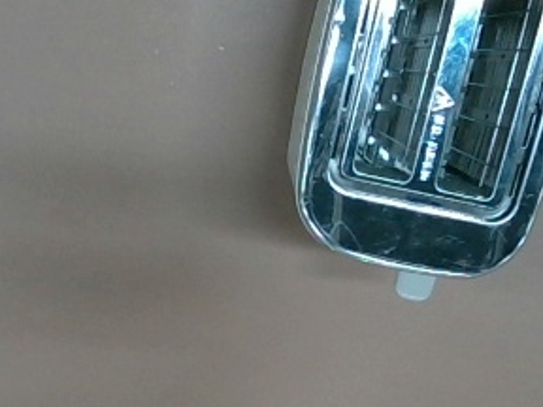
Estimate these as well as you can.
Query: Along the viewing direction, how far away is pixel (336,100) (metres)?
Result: Approximately 0.443 m.
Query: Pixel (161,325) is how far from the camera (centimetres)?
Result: It's roughly 65.8 cm from the lens.
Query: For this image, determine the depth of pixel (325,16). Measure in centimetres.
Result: Pixel (325,16) sits about 45.3 cm away.
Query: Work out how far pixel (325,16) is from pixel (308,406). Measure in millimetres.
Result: Approximately 375 mm.
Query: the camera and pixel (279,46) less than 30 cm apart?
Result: Nope.
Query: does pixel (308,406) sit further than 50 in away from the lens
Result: Nope.
